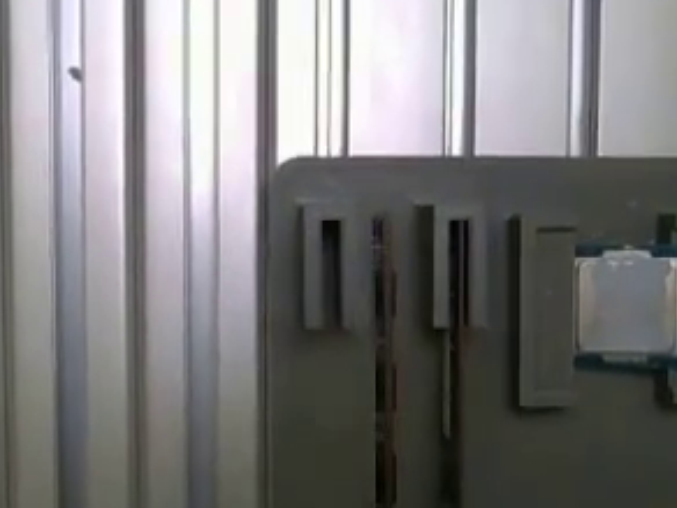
The camera sees the ram @ 383,386 at a depth of 270 millimetres.
From the viewpoint of this photo, the processor chip @ 631,307 is 272 millimetres away.
Pixel 321,179 appears at a camera distance of 272 millimetres.
From the lens, pixel 137,267 is about 275 millimetres away.
From where the picture was taken, pixel 413,383 is about 274 millimetres away.
